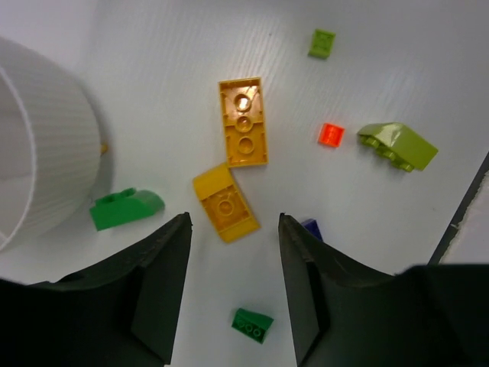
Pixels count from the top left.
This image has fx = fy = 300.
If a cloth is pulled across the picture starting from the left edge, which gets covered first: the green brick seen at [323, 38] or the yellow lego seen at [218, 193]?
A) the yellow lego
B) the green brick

A)

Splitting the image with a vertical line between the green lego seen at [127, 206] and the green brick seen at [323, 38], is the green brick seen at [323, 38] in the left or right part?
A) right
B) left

A)

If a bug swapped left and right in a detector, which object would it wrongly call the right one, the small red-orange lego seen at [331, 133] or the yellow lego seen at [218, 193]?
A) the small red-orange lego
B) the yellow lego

B)

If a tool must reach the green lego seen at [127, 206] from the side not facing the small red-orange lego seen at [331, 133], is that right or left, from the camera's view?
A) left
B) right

A)

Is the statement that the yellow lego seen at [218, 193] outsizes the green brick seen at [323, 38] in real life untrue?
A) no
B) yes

A)

